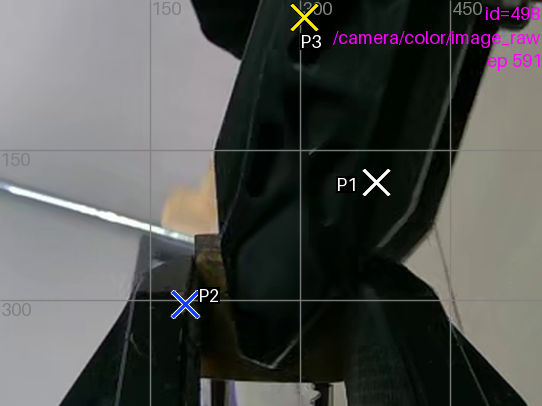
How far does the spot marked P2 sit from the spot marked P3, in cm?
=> 4.1cm.
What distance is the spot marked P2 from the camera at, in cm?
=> 7.5cm.
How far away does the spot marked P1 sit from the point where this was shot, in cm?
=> 8.0cm.
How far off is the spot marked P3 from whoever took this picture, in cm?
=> 8.2cm.
